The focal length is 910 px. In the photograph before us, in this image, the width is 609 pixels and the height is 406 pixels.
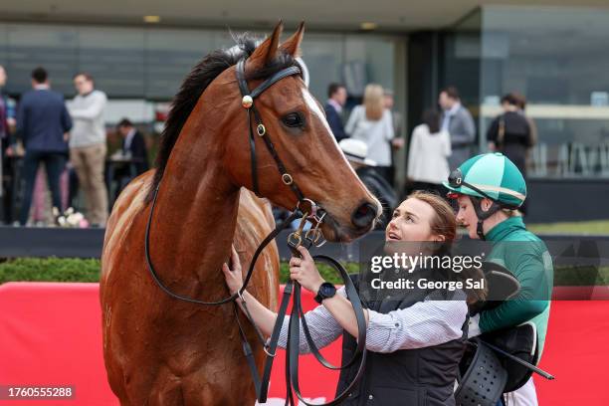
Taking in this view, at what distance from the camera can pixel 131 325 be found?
3359 mm

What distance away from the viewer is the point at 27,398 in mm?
4938

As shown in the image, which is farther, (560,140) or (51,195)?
(560,140)

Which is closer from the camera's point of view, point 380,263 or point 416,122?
point 380,263

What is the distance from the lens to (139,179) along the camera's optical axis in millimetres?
4941

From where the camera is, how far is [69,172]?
42.8 feet

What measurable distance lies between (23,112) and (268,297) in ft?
24.0

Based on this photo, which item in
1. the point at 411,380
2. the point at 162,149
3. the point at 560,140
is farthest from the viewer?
the point at 560,140

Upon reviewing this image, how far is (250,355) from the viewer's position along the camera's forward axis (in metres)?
3.34

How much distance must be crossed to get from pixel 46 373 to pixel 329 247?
2215 millimetres

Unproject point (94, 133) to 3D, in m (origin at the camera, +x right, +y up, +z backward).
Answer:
(-2.62, 0.86, -11.31)

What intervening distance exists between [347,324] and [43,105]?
26.9 feet

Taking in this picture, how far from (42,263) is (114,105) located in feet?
28.4

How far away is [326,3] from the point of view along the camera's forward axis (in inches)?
545

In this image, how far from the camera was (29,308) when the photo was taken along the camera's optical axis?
5.03 meters

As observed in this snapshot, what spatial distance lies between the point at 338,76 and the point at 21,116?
7037 mm

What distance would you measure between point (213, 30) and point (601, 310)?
39.4ft

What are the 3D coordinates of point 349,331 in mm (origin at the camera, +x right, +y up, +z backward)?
(140, -399, -2812)

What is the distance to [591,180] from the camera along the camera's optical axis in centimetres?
1466

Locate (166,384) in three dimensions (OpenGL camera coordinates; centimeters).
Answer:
(-50, -66, -332)

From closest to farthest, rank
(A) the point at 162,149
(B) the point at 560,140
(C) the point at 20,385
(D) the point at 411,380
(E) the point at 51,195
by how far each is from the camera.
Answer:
(D) the point at 411,380 < (A) the point at 162,149 < (C) the point at 20,385 < (E) the point at 51,195 < (B) the point at 560,140

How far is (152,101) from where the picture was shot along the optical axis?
1565 centimetres

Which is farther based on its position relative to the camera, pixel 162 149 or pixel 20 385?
pixel 20 385
